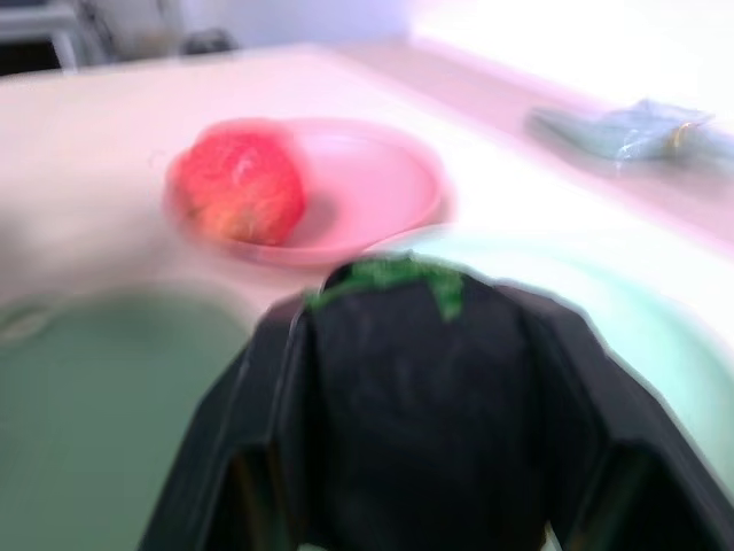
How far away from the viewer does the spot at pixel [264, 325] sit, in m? The depth is 0.073 metres.
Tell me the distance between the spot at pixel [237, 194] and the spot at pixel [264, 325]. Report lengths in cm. About 18.4 centimetres.
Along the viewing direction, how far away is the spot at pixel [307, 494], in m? 0.067 metres from the camera.
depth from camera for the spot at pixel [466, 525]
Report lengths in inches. Close to 2.5 inches.
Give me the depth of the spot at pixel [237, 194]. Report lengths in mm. Close to 242 millimetres.
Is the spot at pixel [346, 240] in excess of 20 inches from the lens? no
